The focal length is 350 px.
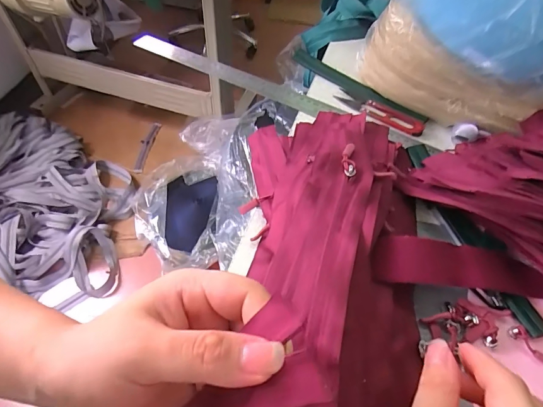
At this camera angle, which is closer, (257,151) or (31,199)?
(257,151)

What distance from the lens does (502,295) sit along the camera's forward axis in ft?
1.00

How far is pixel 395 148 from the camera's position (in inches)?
15.64

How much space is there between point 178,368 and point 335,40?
0.53m

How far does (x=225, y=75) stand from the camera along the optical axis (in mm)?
478

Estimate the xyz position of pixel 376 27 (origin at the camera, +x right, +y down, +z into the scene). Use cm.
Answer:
(13.3, -22.5, 44.7)

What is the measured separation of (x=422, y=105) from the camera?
0.43m

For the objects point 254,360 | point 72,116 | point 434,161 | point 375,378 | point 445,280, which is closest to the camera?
point 254,360

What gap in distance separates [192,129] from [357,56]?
28.41 inches

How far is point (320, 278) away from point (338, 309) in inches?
0.98

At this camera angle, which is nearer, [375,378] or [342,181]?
[375,378]

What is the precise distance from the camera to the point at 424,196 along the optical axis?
351 mm

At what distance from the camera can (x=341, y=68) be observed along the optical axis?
50.7cm

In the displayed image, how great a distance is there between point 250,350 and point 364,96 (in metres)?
0.40

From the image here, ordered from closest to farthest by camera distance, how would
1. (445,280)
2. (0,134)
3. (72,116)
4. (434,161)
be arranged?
(445,280) < (434,161) < (0,134) < (72,116)

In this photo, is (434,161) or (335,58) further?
(335,58)

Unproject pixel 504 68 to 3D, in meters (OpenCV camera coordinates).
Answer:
(0.221, -0.128, 0.333)

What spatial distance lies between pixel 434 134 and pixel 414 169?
78mm

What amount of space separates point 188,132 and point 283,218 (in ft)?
2.92

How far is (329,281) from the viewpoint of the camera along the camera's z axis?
0.862 ft

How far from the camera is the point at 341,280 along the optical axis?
0.863 ft

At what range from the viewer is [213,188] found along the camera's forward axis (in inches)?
39.70

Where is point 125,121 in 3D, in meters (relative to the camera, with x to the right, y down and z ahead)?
(-0.548, -0.308, 1.315)
